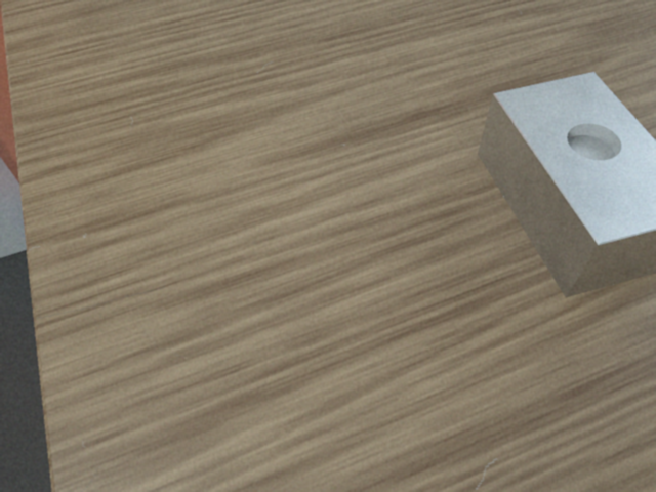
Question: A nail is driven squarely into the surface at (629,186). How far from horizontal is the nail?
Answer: Around 90 degrees.

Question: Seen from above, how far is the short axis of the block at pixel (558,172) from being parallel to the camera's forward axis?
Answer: Around 74 degrees.

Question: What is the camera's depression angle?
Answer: Around 54 degrees.

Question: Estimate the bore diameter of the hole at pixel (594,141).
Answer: Around 2cm.

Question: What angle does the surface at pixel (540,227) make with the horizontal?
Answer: Around 90 degrees.

